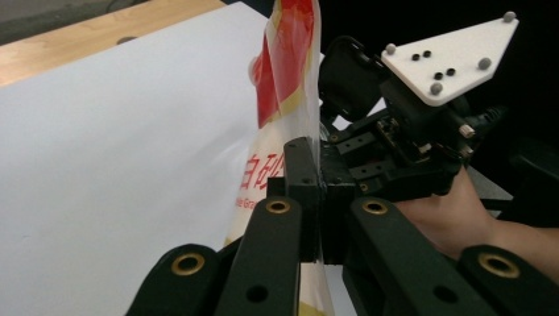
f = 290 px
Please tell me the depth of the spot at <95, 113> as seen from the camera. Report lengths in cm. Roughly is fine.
I'd estimate 32 centimetres.
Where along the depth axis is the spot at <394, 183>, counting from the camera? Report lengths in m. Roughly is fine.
Around 0.18 metres.
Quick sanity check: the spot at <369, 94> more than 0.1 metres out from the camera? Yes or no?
yes
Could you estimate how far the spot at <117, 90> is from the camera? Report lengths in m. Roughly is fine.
0.35 metres.
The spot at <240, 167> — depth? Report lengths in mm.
Depth: 340 millimetres.
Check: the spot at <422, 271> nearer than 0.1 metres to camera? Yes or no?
yes
